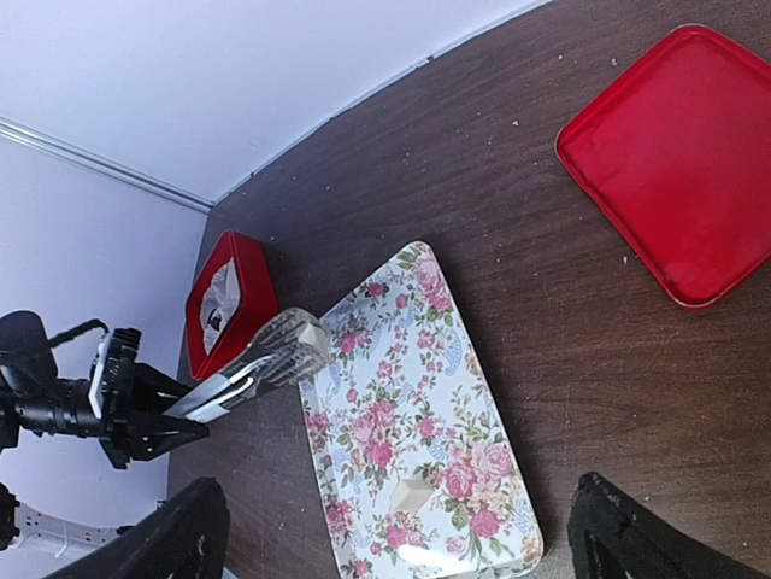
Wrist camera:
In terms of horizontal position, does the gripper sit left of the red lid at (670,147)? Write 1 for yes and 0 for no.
1
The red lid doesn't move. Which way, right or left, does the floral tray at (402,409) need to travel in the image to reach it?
right
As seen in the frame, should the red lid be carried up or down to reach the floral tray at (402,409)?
down
